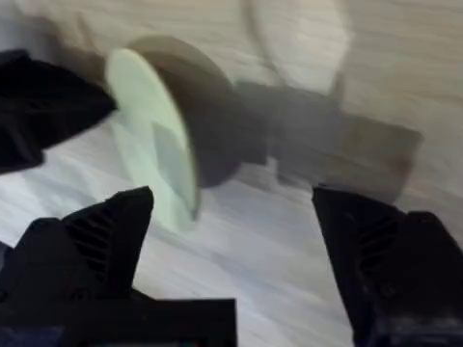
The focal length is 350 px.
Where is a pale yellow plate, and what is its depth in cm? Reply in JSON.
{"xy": [147, 123], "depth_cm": 21.4}
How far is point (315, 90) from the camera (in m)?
0.18
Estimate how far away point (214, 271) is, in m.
0.33
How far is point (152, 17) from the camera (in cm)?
19.5
